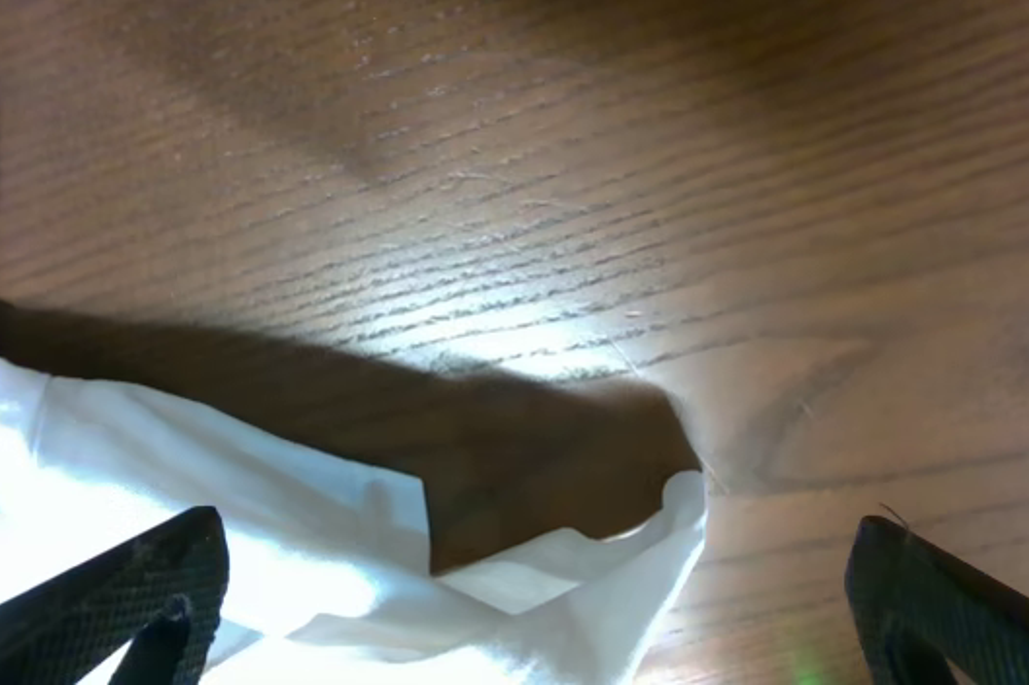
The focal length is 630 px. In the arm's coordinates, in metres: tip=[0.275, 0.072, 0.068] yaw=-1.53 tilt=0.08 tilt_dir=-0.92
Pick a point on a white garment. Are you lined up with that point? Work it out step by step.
White garment: pixel (65, 460)
Going straight down, the gripper lands at: (519, 349)
Error right in the picture ~ -0.104 m
Error up in the picture ~ -0.012 m
Picture right, in the arm's axes = (cos(yaw), sin(yaw)) = (cos(-1.53), sin(-1.53)) = (0.041, -0.999)
Picture up, in the arm's axes = (-sin(yaw), cos(yaw)) = (0.999, 0.041)
Move = error right * picture right + error up * picture up = -0.104 * (0.041, -0.999) + (-0.012) * (0.999, 0.041) = (-0.016, 0.103) m
New position = tip + move = (0.275, 0.072) + (-0.016, 0.103) = (0.259, 0.175) m
Length of the move = sqrt((-0.016)**2 + 0.103**2) = 0.104 m
Lined up (within 0.02 m)? 0.104 >= 0.02, so no
